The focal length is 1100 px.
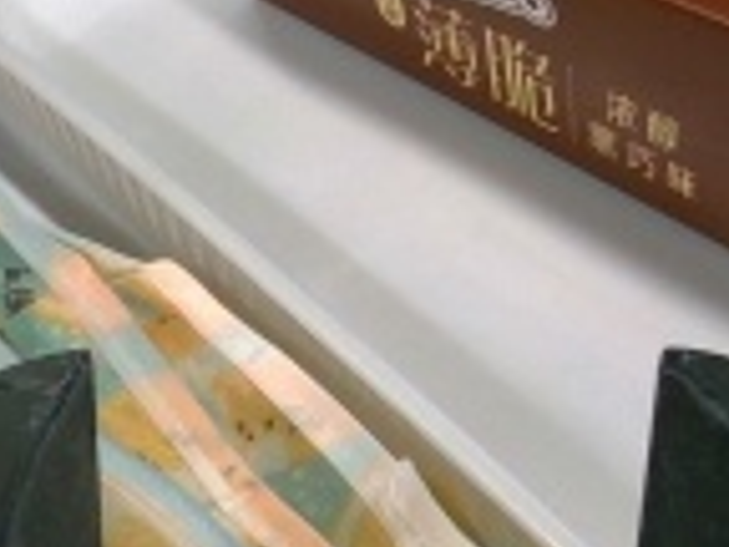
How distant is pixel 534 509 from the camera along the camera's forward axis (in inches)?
5.91

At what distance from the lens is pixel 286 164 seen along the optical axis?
251 millimetres

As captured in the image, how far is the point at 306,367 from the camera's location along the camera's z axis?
0.184 meters

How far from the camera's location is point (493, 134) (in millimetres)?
246

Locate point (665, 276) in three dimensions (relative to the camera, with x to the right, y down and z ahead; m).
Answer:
(0.058, 0.001, 0.216)

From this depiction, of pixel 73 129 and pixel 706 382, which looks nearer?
pixel 706 382

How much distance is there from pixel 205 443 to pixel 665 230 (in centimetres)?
10.5

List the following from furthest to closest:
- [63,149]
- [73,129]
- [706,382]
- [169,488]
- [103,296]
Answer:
[63,149] → [73,129] → [103,296] → [169,488] → [706,382]

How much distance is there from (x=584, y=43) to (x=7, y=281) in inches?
4.33

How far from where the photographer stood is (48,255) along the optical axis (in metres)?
0.195

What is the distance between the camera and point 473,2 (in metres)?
0.219

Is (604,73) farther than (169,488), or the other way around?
(604,73)

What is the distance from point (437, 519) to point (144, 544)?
3.9 centimetres

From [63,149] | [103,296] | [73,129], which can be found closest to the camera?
[103,296]

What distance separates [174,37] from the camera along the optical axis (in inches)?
11.21

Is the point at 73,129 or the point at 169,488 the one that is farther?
the point at 73,129

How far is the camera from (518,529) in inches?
5.95

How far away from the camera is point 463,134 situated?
248mm

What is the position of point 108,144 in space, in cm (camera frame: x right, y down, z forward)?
(-4.8, -2.4, 20.8)

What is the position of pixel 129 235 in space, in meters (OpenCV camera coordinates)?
(-0.052, -0.008, 0.241)

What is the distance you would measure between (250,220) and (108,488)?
11.7 centimetres

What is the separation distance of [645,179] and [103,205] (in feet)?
0.374

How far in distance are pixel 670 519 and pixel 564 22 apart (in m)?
0.125
